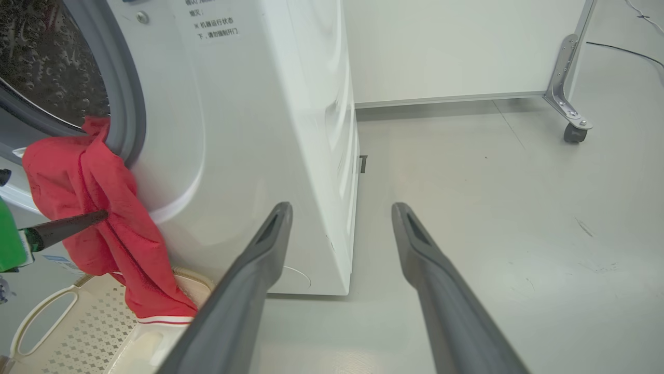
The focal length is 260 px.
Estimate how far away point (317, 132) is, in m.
0.243
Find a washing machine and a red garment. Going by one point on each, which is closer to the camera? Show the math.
Washing machine: at (249, 130), depth ≈ 19.1 cm
Red garment: at (77, 171), depth ≈ 24.2 cm
Compare the depths: 19.1 < 24.2
Answer: washing machine
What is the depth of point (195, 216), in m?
0.270
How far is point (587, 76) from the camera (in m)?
0.801
